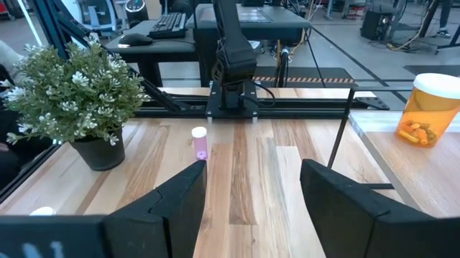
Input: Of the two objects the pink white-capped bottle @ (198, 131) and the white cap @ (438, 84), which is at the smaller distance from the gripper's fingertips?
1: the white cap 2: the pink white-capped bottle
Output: 1
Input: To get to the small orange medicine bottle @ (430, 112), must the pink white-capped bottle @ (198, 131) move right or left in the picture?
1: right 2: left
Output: 1
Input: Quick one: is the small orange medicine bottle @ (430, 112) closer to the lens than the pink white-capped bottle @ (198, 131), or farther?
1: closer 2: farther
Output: 1
